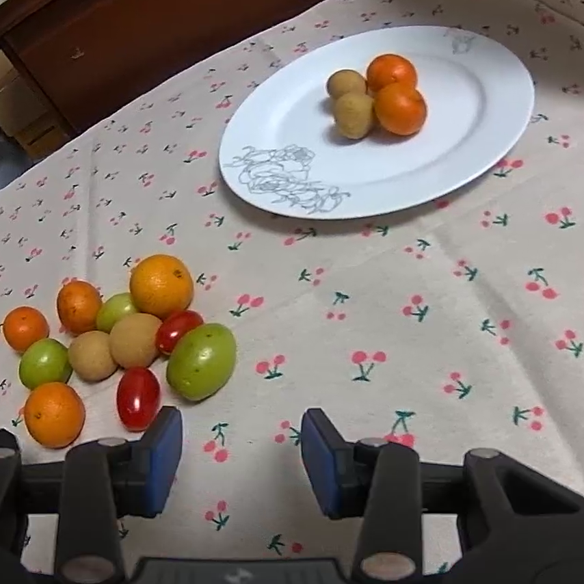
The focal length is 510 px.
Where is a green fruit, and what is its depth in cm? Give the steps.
Location: (204, 357)
Edges: (177, 392), (229, 329)
Span in pixels = √((229 - 177)² + (392 - 329)²) = 82 px
Actual span ≈ 3.6 cm
Distance = focal length × actual span / span in pixels = 510 × 3.6 / 82 = 22.4 cm
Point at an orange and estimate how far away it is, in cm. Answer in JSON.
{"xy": [52, 409], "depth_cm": 24.0}
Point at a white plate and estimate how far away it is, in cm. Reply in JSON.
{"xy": [284, 156], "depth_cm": 31.1}
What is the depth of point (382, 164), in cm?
26.8
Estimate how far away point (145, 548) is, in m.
0.195
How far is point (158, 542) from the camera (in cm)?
19.4
